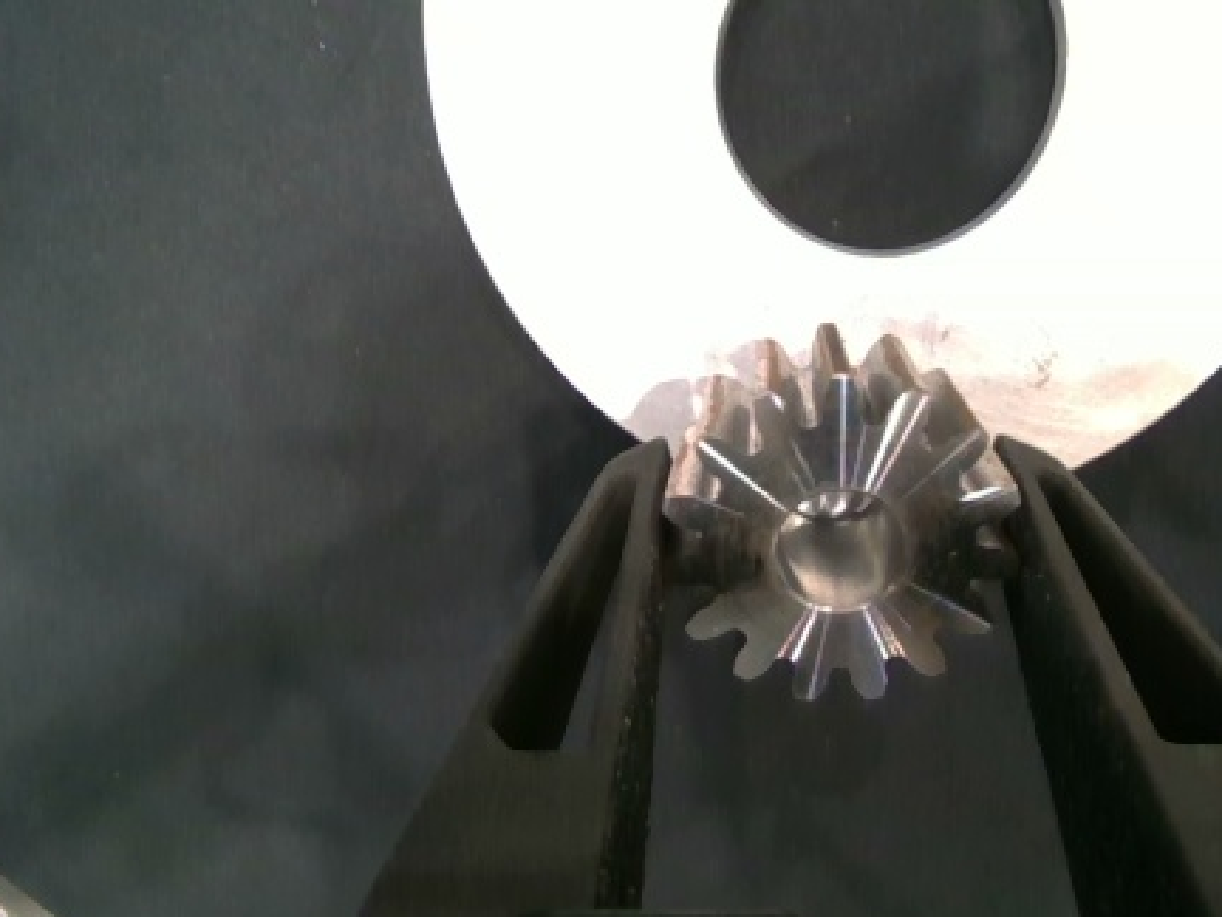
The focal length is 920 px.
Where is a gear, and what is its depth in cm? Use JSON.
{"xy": [838, 485], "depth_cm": 10.7}
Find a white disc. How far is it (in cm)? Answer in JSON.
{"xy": [1098, 295], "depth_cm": 14.1}
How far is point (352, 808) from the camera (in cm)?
21.0
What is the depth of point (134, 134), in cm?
15.3
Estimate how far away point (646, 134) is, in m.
0.137
